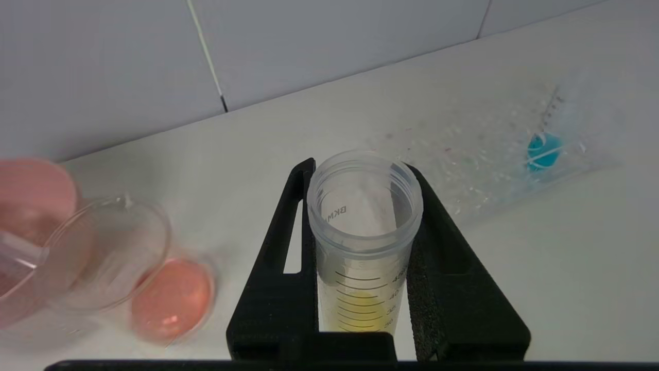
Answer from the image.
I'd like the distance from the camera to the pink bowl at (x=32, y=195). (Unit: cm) I'd say 31.3 cm.
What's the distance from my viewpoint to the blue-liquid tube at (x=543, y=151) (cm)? Roughly 32.1 cm.
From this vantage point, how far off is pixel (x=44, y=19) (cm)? 28.3 cm.
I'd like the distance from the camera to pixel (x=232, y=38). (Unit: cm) Approximately 36.4 cm.
